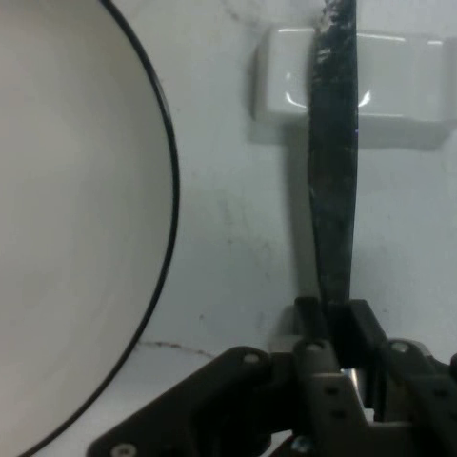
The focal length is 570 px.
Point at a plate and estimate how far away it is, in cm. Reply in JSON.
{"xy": [37, 219], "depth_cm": 19.5}
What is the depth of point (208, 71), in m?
0.21
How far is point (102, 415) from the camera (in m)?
0.20
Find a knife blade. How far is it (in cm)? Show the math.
Position in the image: (331, 171)
Endpoints: (307, 151), (357, 151)
Size in the image = 357 - 307 = 50 px
Real size ≈ 1.6 cm
Depth = focal length × real size / size in the image = 570 × 1.6 / 50 = 18.2 cm
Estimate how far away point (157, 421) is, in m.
0.11
